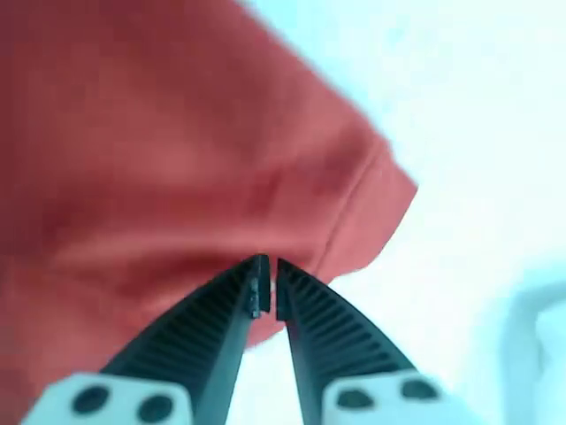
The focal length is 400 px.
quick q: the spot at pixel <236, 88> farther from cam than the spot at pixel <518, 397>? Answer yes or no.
No

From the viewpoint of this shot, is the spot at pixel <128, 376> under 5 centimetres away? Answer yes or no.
No

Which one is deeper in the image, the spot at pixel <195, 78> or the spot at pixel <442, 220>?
spot at pixel <442, 220>

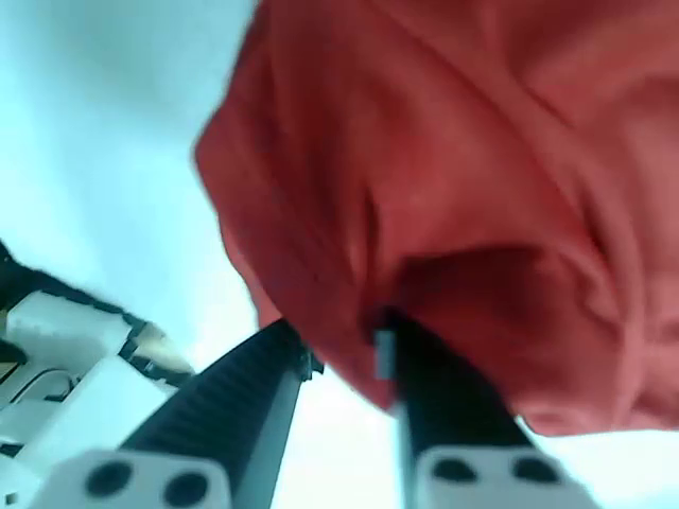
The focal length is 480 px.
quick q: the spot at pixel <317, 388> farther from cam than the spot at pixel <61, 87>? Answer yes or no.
Yes

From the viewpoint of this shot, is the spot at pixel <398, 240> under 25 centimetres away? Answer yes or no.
Yes

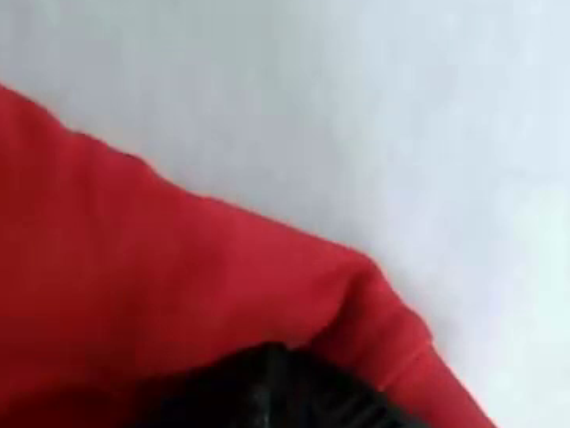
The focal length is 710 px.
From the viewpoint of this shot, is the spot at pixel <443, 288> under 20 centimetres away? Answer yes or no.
Yes

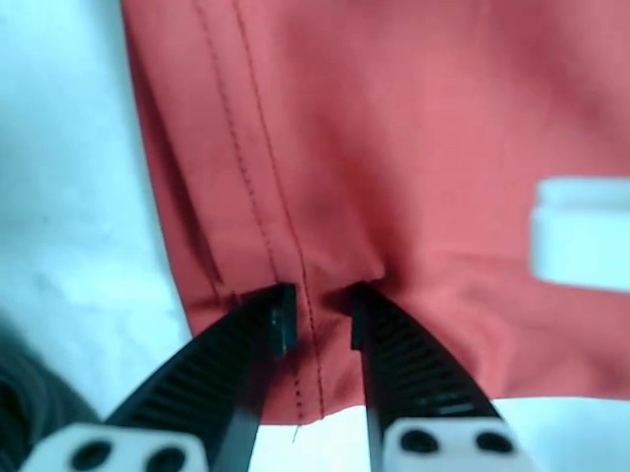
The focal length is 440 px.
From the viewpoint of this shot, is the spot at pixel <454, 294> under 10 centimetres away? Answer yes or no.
No

